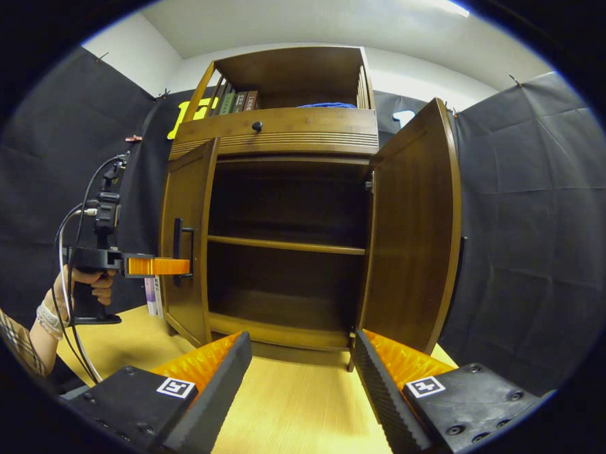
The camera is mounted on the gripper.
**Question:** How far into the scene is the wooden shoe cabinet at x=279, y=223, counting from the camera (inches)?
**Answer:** 32

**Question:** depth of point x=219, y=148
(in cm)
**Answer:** 50

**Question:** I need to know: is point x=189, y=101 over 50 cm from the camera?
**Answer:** Yes

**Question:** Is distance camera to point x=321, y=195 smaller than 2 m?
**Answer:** Yes

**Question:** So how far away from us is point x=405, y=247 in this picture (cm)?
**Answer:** 28

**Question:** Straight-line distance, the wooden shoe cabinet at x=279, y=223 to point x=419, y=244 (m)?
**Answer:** 0.61

